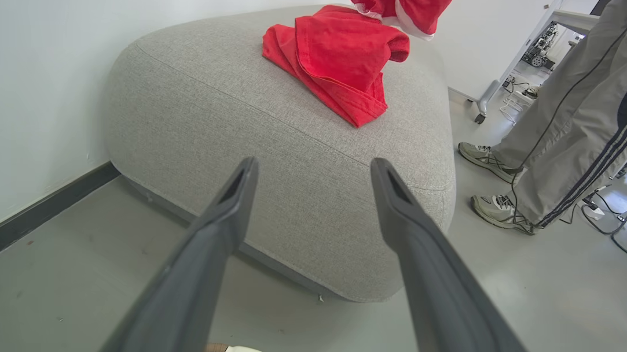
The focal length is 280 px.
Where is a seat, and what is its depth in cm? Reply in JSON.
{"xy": [290, 126], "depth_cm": 36.7}
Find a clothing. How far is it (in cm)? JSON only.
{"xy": [337, 56], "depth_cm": 39.0}
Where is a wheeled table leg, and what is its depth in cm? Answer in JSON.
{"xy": [492, 92], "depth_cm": 201.1}
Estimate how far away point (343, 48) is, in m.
0.386
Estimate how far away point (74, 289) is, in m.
0.420
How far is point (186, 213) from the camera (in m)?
0.475
